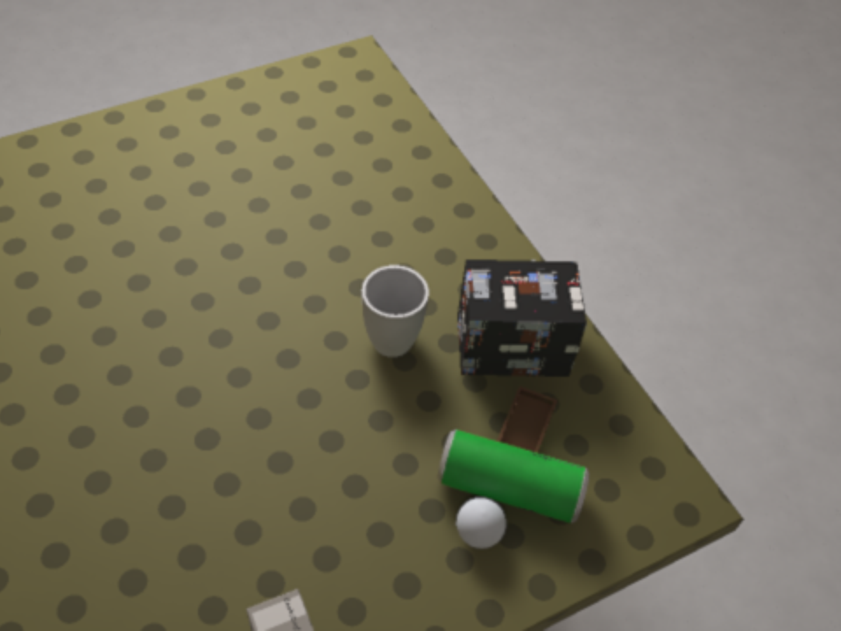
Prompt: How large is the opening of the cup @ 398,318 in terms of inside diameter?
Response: around 6.0 centimetres

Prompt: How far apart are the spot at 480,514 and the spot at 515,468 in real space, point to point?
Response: around 5.4 centimetres

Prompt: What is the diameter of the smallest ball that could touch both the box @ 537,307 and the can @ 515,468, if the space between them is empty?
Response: around 8.6 centimetres

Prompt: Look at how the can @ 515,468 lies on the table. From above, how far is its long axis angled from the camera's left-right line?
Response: around 17°

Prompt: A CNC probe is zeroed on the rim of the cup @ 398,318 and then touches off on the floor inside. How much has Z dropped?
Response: around 8.2 centimetres

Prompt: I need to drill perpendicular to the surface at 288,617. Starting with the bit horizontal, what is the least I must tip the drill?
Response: around 90°

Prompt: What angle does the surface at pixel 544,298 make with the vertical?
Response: around 90°

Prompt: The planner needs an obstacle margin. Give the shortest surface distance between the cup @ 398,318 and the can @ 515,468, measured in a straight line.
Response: around 11.0 centimetres

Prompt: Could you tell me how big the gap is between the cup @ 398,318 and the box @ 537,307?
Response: around 3.9 centimetres

